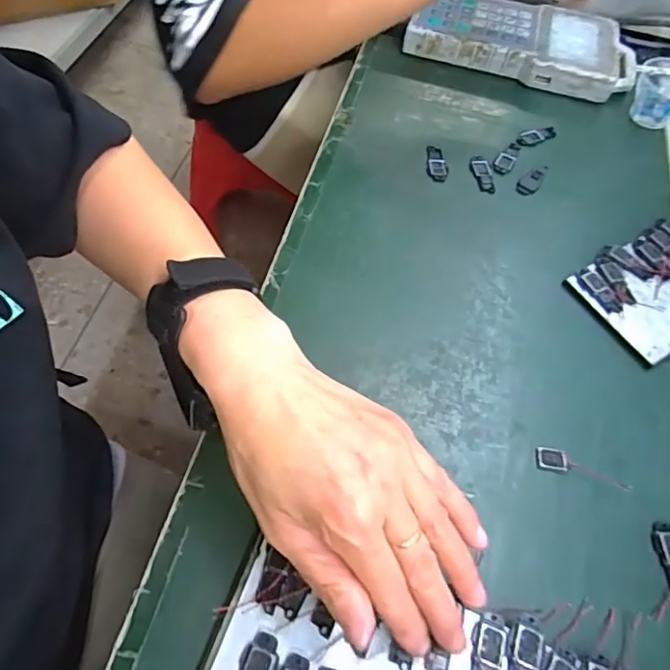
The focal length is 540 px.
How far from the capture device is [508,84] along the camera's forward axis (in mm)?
521

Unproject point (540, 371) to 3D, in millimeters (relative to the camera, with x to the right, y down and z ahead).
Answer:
(137, 23, 377)

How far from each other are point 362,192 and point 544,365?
7.53 inches

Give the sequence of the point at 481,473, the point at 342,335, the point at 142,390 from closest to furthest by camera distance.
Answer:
1. the point at 481,473
2. the point at 342,335
3. the point at 142,390

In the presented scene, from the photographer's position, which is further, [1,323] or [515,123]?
[515,123]

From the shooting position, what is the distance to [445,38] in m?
0.505

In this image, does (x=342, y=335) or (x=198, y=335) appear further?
(x=342, y=335)

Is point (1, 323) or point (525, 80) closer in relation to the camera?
point (1, 323)

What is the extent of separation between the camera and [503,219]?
439 millimetres

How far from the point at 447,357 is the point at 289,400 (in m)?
0.150

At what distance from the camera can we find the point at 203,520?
0.312 m

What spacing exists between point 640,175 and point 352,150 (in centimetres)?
24.8

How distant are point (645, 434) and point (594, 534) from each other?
77 millimetres

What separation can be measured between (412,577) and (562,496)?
0.128m

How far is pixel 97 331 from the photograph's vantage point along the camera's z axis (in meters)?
1.122

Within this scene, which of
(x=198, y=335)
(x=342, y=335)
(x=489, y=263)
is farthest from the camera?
(x=489, y=263)

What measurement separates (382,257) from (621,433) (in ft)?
0.638

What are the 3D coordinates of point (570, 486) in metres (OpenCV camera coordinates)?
(0.139, 0.088, 0.342)

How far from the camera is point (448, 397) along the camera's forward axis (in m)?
0.363

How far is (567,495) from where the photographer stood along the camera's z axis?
34.0 centimetres

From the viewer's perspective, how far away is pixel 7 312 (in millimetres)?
276

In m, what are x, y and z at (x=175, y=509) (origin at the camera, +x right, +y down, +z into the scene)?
(-0.091, 0.097, 0.314)

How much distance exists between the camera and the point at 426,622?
0.889 feet
